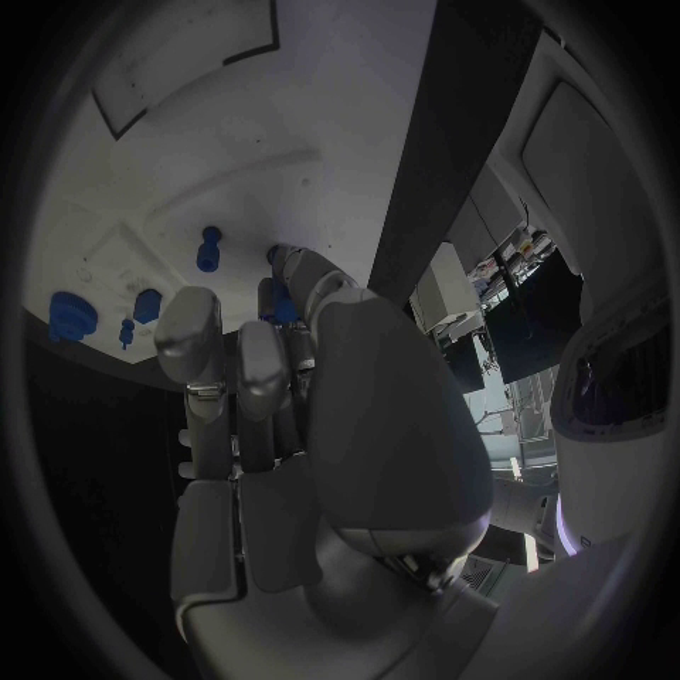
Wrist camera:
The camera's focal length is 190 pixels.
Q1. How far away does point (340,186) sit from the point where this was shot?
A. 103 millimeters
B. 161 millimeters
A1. A. 103 millimeters

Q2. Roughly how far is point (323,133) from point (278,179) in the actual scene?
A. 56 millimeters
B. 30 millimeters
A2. B. 30 millimeters

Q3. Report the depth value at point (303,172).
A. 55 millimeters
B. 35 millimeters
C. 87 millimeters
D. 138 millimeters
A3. C. 87 millimeters

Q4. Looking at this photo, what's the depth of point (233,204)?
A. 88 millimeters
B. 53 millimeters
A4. A. 88 millimeters

